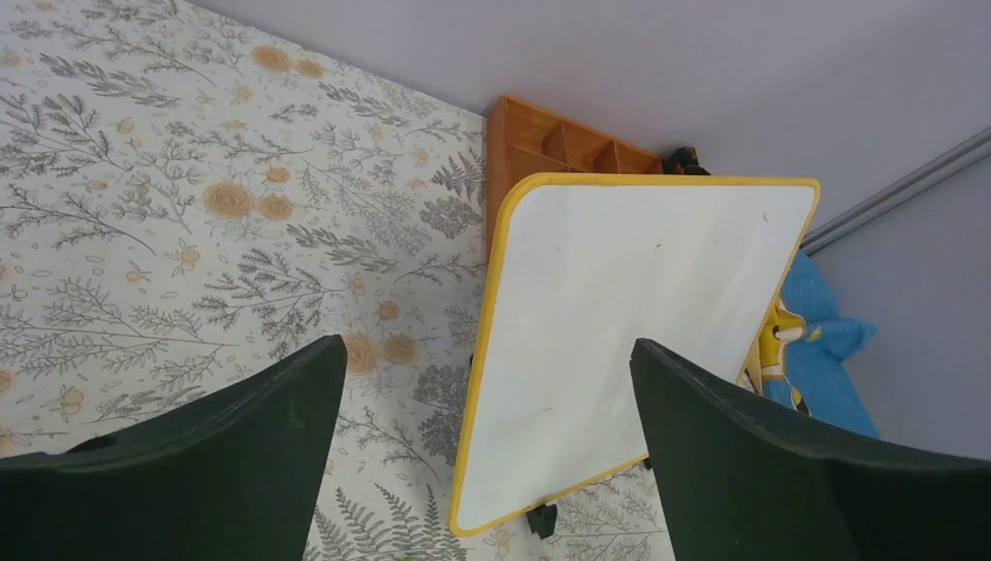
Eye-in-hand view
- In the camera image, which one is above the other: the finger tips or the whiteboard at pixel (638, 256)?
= the whiteboard at pixel (638, 256)
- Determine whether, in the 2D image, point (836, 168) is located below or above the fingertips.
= above
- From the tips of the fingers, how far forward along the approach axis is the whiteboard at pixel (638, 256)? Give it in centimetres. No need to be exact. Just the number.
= 15
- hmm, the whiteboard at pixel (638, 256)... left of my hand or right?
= right
